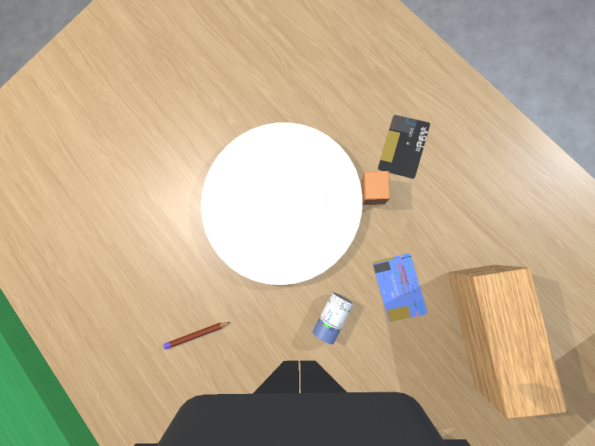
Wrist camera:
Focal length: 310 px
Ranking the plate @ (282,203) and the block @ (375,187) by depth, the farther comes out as the plate.
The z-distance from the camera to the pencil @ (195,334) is 46.0 centimeters.
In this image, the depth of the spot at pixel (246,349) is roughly 45.6 centimeters.
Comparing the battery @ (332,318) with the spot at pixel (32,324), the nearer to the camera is the battery @ (332,318).
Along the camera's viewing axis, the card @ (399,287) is 43.4 centimeters out.
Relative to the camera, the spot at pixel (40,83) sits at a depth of 54.8 centimeters.
